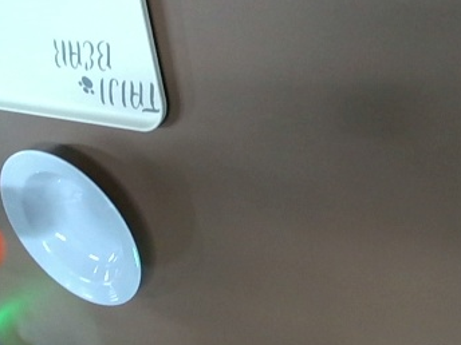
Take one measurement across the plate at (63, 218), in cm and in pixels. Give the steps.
Real size ≈ 21.9 cm
Edges: (5, 163), (135, 292)
Size in pixels = sqrt((135 - 5)^2 + (292 - 163)^2) = 183 px
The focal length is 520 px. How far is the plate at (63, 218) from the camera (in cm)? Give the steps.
Distance from the camera = focal length * real size / size in pixels = 520 * 21.9 / 183 = 62.2 cm
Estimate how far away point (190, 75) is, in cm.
46.6
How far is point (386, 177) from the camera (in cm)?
42.2
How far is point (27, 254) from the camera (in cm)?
76.9
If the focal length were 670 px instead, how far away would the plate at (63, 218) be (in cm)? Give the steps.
Distance from the camera = focal length * real size / size in pixels = 670 * 21.9 / 183 = 80.2 cm
